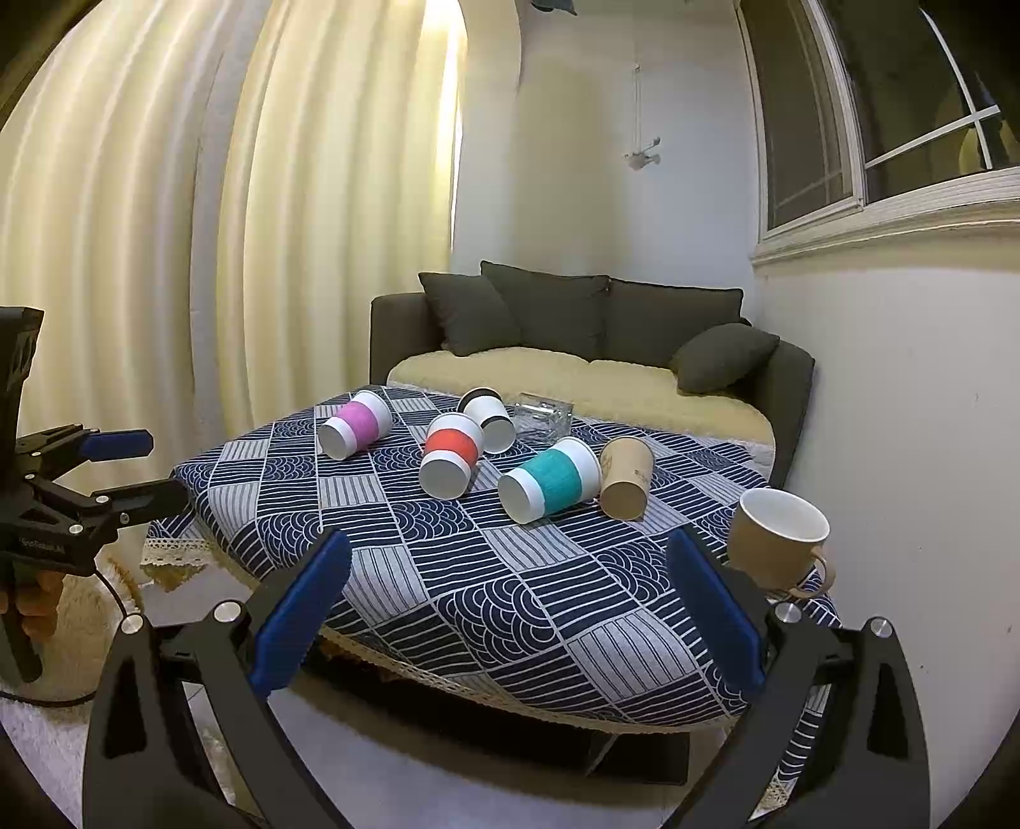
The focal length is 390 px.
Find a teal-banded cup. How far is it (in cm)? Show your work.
Position in the image: (558, 479)
Endpoints: (506, 511), (596, 457)
Span in the image = √((596 − 506)² + (511 − 457)²) = 105 px
Actual span ≈ 10.8 cm
Distance from the camera = focal length × actual span ÷ span in the image = 390 × 10.8 ÷ 105 = 40.1 cm
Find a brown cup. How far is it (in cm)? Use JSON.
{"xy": [777, 534], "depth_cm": 25.4}
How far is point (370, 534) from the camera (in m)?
0.340
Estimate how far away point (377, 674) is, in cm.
55.8
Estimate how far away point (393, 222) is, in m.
1.409
